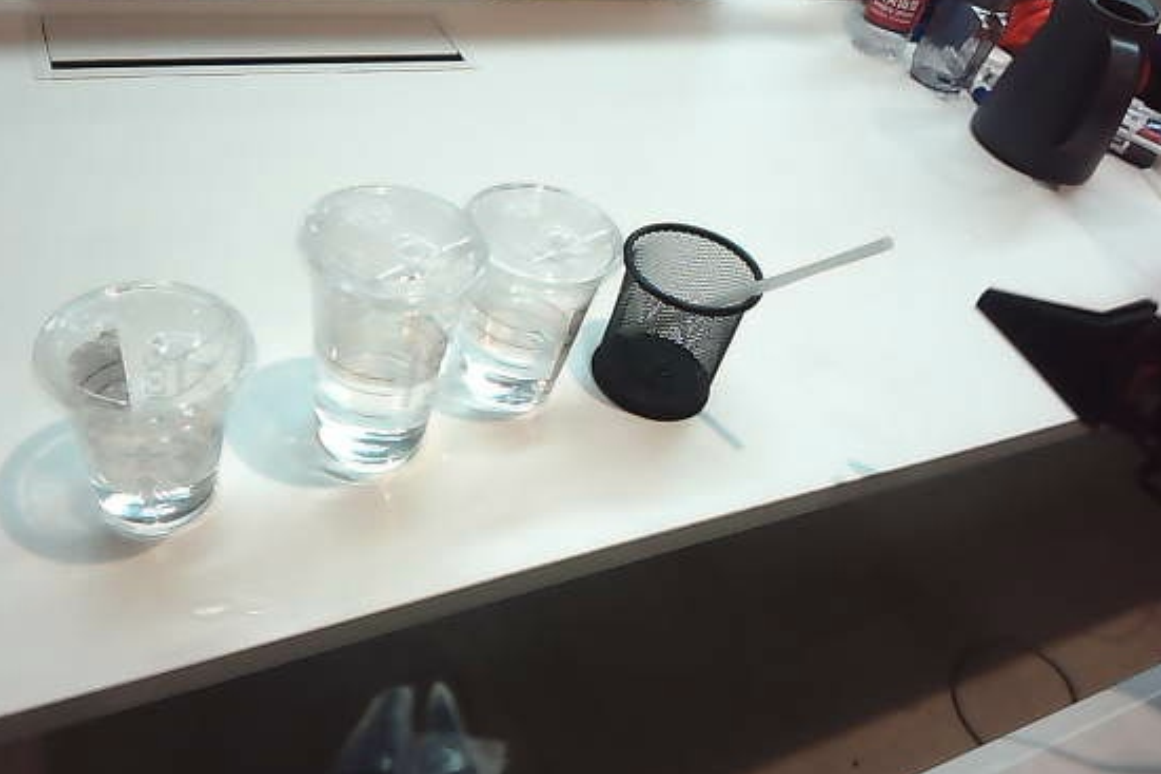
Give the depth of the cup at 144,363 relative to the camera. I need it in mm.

457 mm or so.

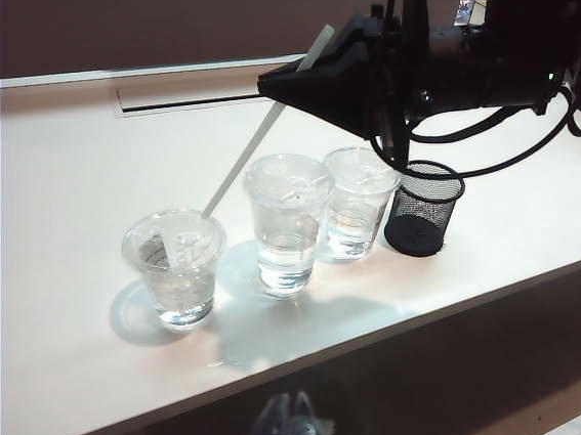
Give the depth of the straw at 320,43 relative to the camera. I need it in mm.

322 mm or so.

